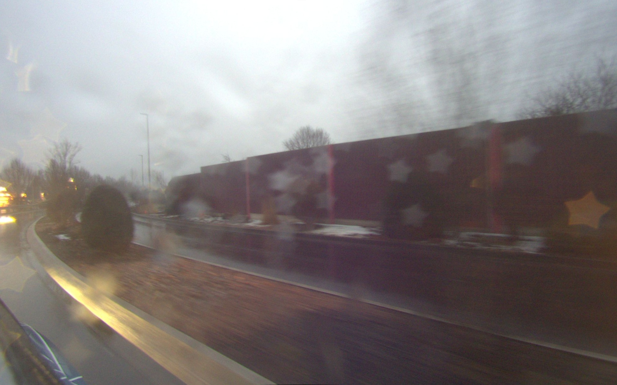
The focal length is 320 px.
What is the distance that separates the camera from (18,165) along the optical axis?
4529 centimetres

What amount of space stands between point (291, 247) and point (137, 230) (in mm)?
8219

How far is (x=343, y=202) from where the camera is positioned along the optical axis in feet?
42.2

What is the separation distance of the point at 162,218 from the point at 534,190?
23.0 m

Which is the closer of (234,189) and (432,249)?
(432,249)

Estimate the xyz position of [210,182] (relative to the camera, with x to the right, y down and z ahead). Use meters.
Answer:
(-6.07, -0.58, 20.83)

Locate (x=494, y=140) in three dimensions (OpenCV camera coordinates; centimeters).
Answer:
(116, -30, 195)

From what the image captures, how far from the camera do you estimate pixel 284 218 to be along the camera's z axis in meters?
15.5

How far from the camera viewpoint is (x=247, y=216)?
17.8 meters

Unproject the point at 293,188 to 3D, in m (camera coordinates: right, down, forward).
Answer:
(-0.38, -0.13, 12.40)

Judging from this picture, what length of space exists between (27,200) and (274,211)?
48012 millimetres

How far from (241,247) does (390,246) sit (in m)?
10.9

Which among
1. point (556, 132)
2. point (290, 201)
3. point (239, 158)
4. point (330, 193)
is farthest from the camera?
point (239, 158)

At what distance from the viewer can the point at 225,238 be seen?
760 inches

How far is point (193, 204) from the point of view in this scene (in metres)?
19.7

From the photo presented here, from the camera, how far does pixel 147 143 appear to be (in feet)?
85.0

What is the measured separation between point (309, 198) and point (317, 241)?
1.93m

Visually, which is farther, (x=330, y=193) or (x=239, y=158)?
(x=239, y=158)

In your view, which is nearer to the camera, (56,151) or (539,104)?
(539,104)

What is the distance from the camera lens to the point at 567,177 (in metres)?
1.95

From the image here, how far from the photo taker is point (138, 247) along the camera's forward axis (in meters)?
8.93

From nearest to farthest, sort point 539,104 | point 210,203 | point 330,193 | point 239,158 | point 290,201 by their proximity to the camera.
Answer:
point 539,104 → point 290,201 → point 330,193 → point 239,158 → point 210,203

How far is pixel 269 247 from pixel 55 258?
7831 millimetres
